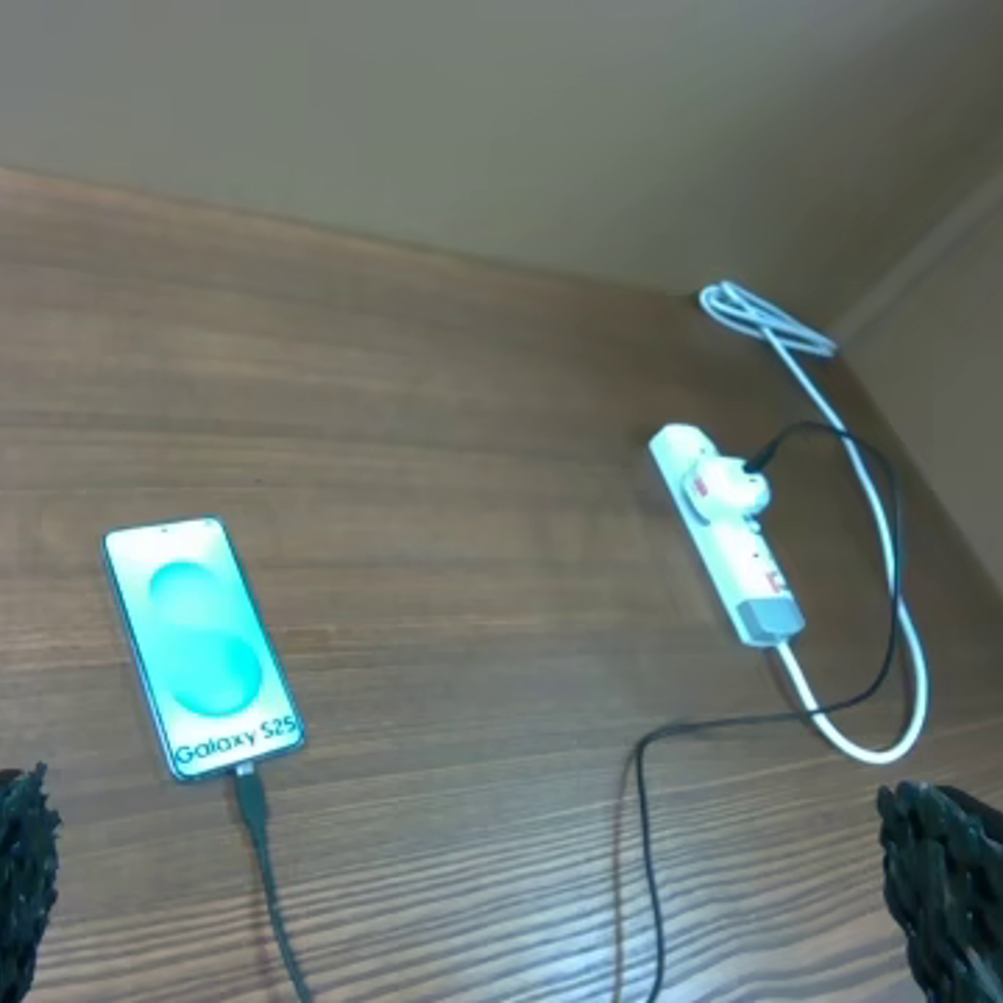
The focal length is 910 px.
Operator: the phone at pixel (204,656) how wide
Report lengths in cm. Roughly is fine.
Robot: 7 cm
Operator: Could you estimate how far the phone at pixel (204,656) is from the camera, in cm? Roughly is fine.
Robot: 47 cm
